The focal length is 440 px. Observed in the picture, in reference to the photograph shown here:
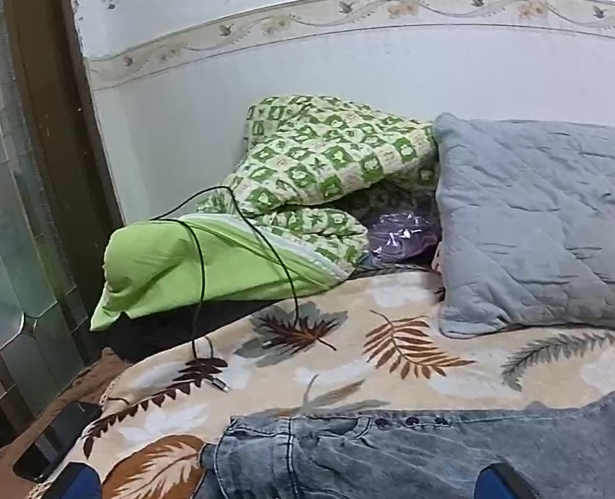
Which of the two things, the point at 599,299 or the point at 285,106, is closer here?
the point at 599,299

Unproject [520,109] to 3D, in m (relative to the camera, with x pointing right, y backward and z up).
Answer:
(0.498, -0.931, 0.352)

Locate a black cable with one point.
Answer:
(202, 271)

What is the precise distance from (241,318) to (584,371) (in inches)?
19.83

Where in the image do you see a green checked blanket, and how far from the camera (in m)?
(287, 198), 0.721 m

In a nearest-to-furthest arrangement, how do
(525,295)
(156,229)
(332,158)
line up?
(525,295) < (156,229) < (332,158)

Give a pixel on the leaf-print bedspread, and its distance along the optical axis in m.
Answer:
(359, 348), 0.614 m

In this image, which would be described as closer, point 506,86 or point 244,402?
point 244,402

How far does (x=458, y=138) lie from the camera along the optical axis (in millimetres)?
741

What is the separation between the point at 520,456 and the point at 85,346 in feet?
3.48

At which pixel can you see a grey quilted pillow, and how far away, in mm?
(597,225), 583 mm

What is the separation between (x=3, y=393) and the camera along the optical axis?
0.77m

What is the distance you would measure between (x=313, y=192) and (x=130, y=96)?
29.67 inches

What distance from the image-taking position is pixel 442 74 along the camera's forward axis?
0.95 meters

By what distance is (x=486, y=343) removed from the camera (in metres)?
0.60

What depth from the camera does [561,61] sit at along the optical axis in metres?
0.86

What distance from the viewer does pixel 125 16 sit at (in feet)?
3.51

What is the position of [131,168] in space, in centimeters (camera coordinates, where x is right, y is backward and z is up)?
(-50.7, -122.2, 25.4)

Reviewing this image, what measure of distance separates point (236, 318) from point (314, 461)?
1.105 feet

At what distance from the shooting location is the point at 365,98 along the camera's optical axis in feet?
3.36

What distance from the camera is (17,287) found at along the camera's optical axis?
86.0cm
